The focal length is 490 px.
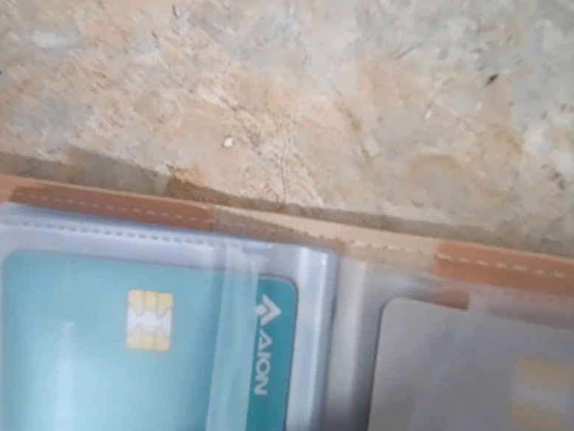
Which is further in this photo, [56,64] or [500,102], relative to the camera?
[56,64]

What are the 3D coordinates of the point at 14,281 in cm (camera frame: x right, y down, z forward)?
(-5.5, 1.2, 10.4)

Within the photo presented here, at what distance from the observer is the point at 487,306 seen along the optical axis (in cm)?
9.2

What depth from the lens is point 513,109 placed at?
0.284ft

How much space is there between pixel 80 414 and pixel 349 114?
0.078 metres

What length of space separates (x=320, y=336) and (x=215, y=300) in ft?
0.071

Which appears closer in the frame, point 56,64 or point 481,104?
point 481,104

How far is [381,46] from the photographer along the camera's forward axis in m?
0.091

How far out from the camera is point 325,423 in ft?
0.329

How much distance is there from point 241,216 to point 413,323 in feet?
0.129

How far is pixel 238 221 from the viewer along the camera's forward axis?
10.2 centimetres

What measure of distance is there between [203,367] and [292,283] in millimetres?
24

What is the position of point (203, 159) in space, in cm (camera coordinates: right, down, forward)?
(-1.7, -1.1, 10.4)

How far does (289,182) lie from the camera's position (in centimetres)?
9.9

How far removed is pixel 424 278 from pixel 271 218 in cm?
3.2

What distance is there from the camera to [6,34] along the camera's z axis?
0.113m

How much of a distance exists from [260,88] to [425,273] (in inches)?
1.84

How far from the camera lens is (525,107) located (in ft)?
0.282

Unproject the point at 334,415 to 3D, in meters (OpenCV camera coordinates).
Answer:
(0.010, 0.037, 0.100)

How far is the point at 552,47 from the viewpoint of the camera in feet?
0.274
